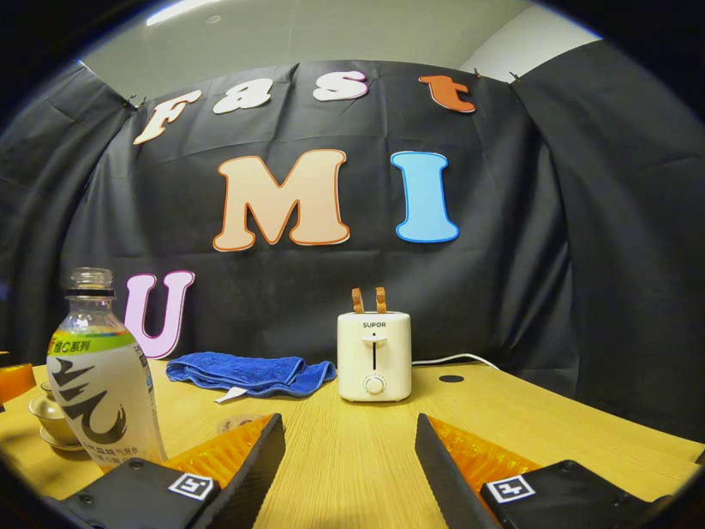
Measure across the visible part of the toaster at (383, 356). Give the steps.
Actual span ≈ 12.4 cm
Edges: (337, 356), (410, 356)
Apparent span = 410 − 337 = 73 px
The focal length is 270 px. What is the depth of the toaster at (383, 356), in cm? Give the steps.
Depth = focal length × actual span ÷ apparent span = 270 × 12.4 ÷ 73 = 45.9 cm
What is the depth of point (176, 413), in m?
0.332
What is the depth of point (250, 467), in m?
0.084
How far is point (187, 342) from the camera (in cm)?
71.8
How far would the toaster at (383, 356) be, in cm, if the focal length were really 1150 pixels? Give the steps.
Depth = focal length × actual span ÷ apparent span = 1150 × 12.4 ÷ 73 = 195.3 cm
